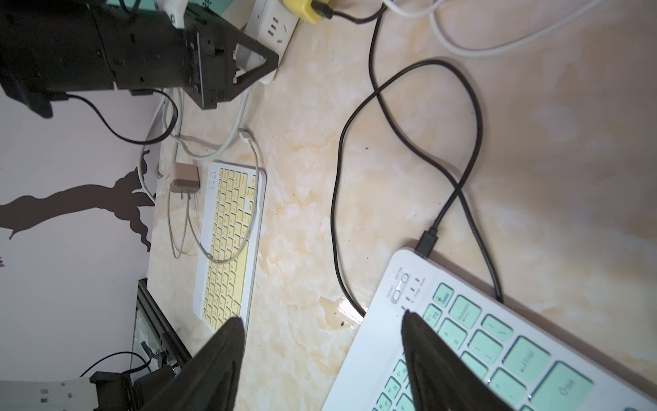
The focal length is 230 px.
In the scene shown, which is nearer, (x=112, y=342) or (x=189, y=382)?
(x=189, y=382)

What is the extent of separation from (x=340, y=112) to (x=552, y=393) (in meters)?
0.235

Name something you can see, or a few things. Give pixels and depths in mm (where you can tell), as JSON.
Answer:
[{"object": "black plug", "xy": [427, 243], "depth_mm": 169}, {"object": "green keyboard", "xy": [498, 337], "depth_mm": 143}, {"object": "black cable", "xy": [479, 122]}]

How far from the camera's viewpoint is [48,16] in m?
0.151

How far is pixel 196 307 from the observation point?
0.402 meters

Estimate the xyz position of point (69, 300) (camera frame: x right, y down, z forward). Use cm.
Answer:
(-58.4, 22.4, 53.6)

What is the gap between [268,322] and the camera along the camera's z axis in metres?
0.289

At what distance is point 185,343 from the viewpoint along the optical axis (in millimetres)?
433

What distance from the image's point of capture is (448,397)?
6.4 cm

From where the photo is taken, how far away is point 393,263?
185 mm

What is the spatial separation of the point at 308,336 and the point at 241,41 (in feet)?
0.947

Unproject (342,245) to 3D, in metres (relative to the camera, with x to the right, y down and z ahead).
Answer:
(0.022, 0.043, 0.225)

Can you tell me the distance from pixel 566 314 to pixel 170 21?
1.109 ft

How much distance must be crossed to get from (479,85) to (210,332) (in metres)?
0.452

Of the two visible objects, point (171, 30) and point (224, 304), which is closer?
point (171, 30)

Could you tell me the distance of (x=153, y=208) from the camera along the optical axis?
0.627 m

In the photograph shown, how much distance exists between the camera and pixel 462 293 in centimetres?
15.6

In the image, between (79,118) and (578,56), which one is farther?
(79,118)
